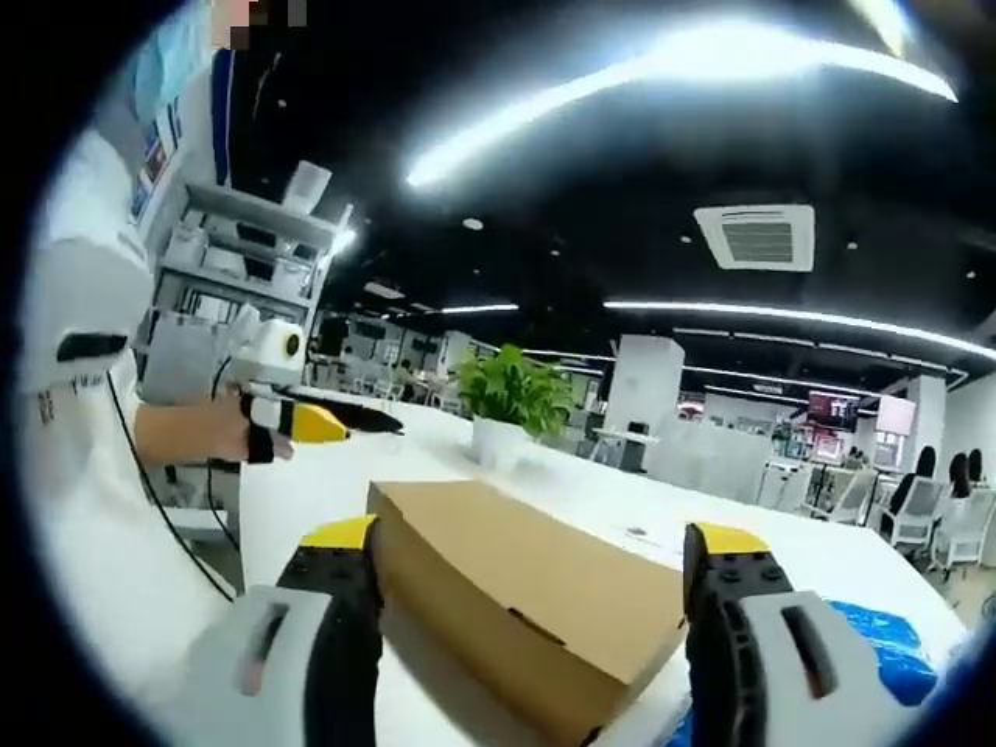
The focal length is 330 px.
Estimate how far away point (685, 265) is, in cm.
290.9
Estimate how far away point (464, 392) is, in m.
0.87
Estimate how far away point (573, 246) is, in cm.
317.4
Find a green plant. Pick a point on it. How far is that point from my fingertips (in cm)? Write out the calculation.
Where the fingertips would meet: at (550, 512), depth ≈ 12.8 cm
Green plant: at (506, 388), depth ≈ 85.0 cm
Forward = object depth - fingertip depth = 85.0 - 12.8 = 72.2 cm
Right of the fingertips ≈ -5.4 cm
Down from the fingertips ≈ -3.1 cm
Straight-line distance = sqrt(forward^2 + right^2 + down^2) = sqrt(72.2^2 + (-5.4)^2 + (-3.1)^2) = 72.5 cm
